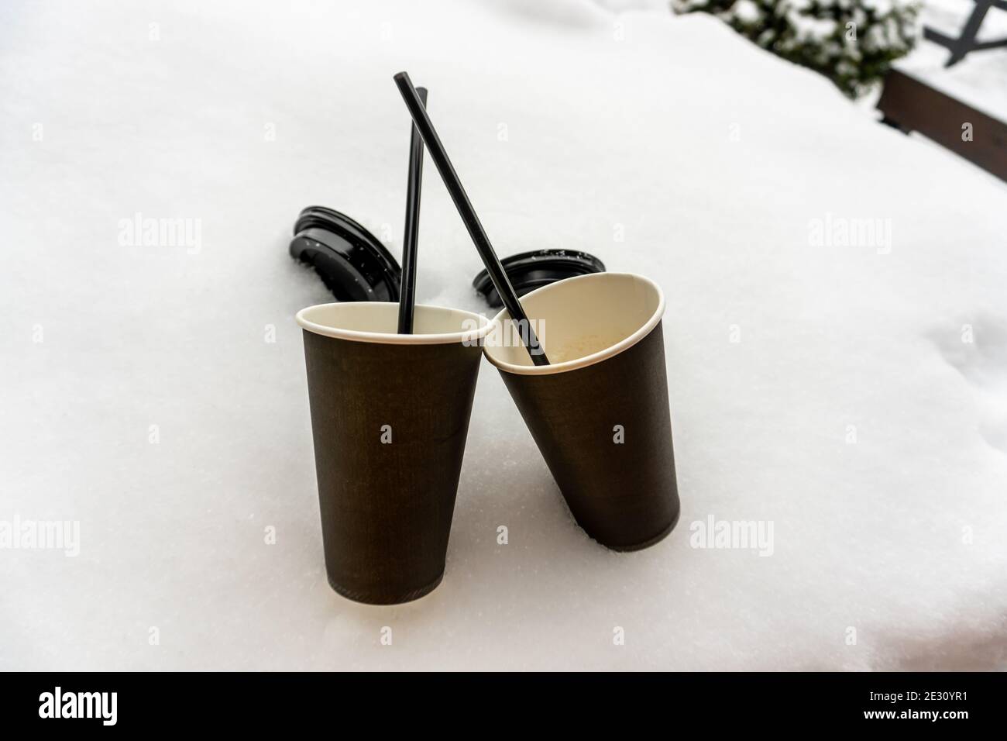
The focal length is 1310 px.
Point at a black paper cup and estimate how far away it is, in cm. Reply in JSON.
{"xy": [388, 441], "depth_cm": 59.1}
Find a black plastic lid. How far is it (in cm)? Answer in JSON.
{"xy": [537, 271], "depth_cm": 73.0}
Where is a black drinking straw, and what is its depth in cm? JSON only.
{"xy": [469, 217], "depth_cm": 59.5}
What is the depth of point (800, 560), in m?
0.662
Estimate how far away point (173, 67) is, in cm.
82.8
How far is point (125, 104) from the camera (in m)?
0.806
